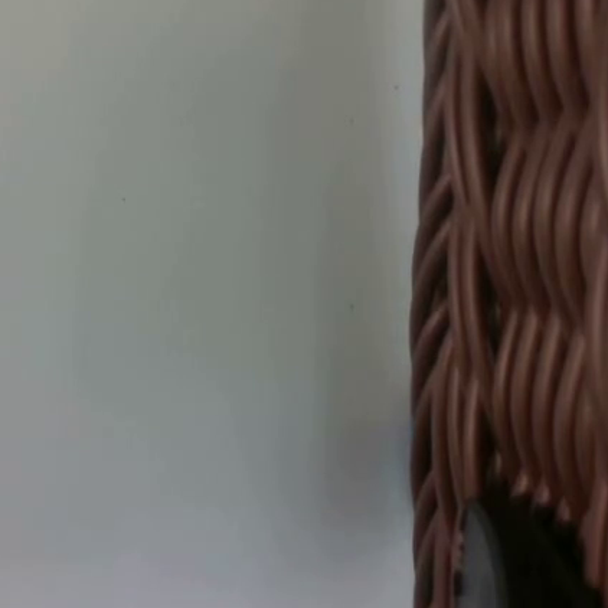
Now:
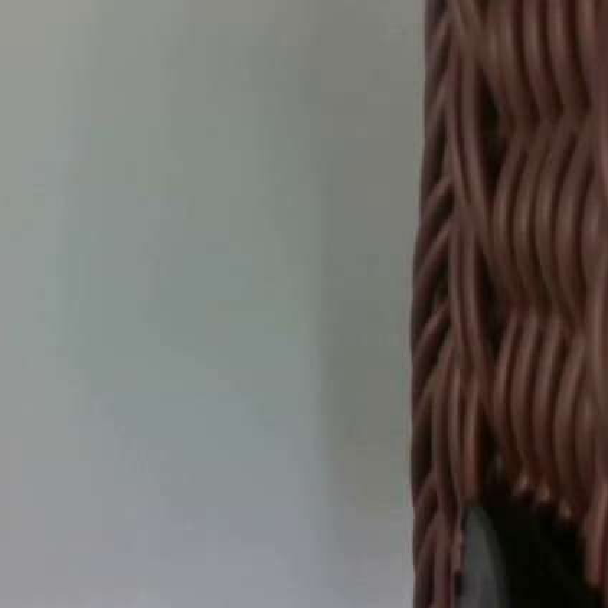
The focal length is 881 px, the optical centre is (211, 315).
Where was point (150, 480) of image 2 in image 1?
[118, 509]
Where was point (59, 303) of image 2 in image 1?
[41, 325]
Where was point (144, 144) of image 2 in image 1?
[137, 175]
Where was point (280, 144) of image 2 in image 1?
[269, 186]
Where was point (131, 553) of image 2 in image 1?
[93, 582]
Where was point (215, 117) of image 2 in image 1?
[208, 154]
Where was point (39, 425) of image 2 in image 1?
[11, 447]
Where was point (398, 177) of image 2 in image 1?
[381, 226]
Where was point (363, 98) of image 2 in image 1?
[353, 147]
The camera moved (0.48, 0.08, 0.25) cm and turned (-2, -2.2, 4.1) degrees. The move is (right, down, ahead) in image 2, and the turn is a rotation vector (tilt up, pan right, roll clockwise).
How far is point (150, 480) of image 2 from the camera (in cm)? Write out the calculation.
In image 1: (118, 509)
Lens distortion: small
Without the rotation = (118, 509) rotated by (2, 2.2, -4.1) degrees = (165, 481)
Parallax in x = 165 - 150 = 15 px
Pixels from centre = 165 - 211 = -46 px
Depth = (focal length · move right - pixels from centre · move ahead) / parallax = (881 · 0.48 - (-46) · 0.25) / 15 = (422.88 - (-11.5)) / 15 = 434.38 / 15 = 29.0 cm
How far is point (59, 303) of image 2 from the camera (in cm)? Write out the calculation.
In image 1: (41, 325)
Lens distortion: small
Without the rotation = (41, 325) rotated by (2, 2.2, -4.1) degrees = (76, 305)
Parallax in x = 76 - 59 = 17 px
Pixels from centre = 76 - 211 = -135 px
Depth = (focal length · move right - pixels from centre · move ahead) / parallax = (881 · 0.48 - (-135) · 0.25) / 17 = (422.88 - (-33.75)) / 17 = 456.63 / 17 = 26.9 cm
